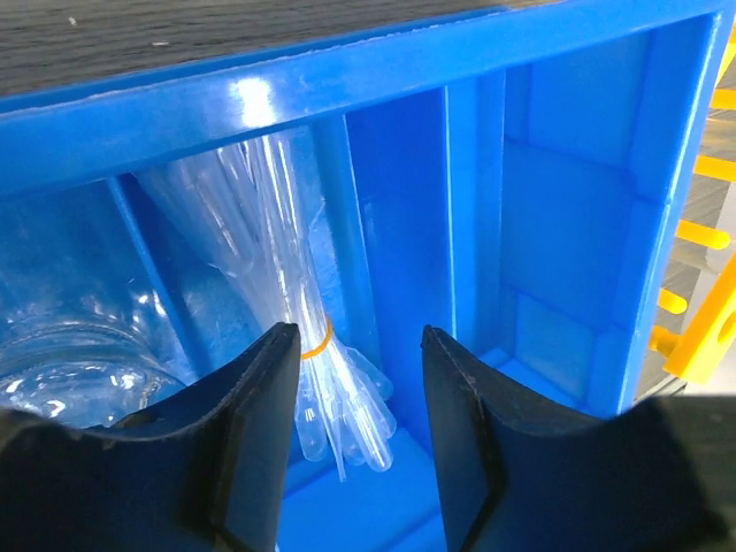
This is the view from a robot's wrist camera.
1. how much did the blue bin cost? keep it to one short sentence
i can't tell its price from the photo.
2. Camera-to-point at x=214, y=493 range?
67 millimeters
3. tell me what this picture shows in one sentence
two black gripper fingers reach into a blue plastic bin holding a bundle of clear tube-like pieces tied with an orange band, with another clear, rounded item on the left.
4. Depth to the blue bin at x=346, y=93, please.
88 millimeters
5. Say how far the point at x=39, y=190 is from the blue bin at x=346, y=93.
56 millimeters
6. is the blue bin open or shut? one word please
open
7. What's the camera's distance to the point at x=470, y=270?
240 millimeters
